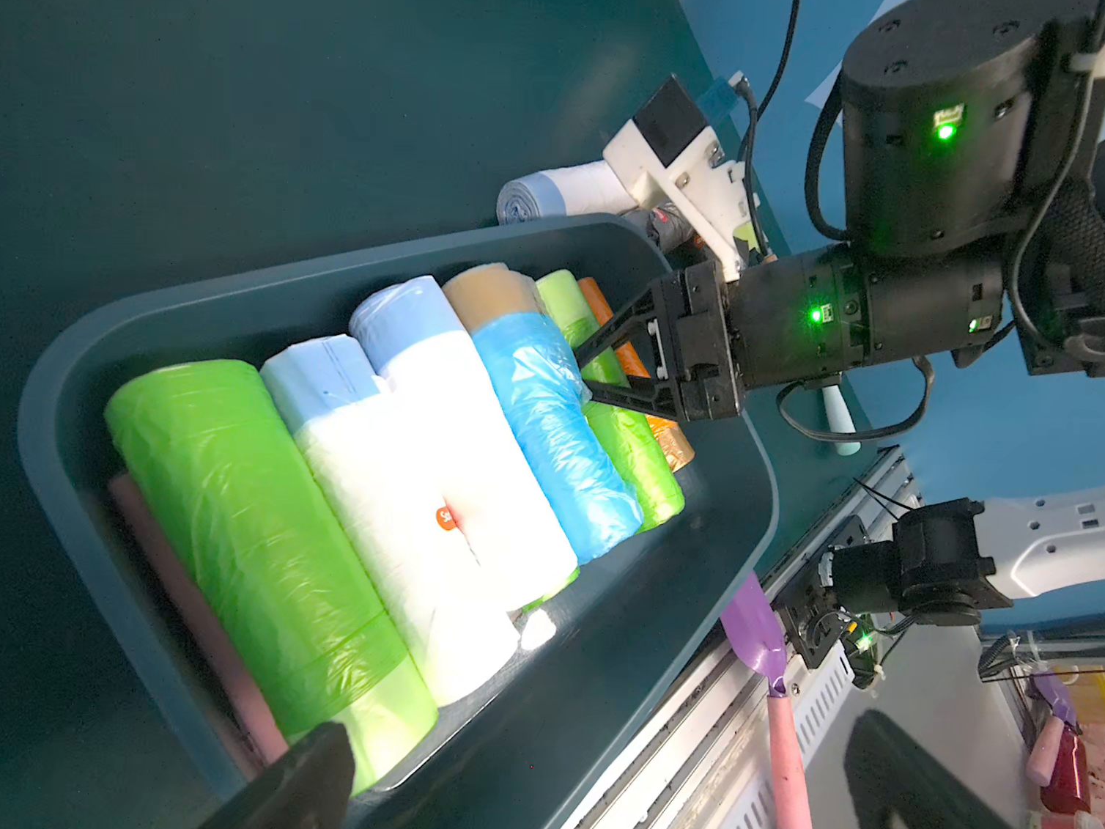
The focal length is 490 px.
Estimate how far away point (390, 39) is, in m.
0.35
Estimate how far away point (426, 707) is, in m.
0.18
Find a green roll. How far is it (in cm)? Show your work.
Pixel: (206, 446)
Opposite edges: (165, 369), (385, 773)
Apparent size = √((385 - 165)² + (773 - 369)²) = 460 px
True size ≈ 14.3 cm
Distance = focal length · true size / apparent size = 490 · 14.3 / 460 = 15.2 cm
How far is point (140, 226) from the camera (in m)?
0.24
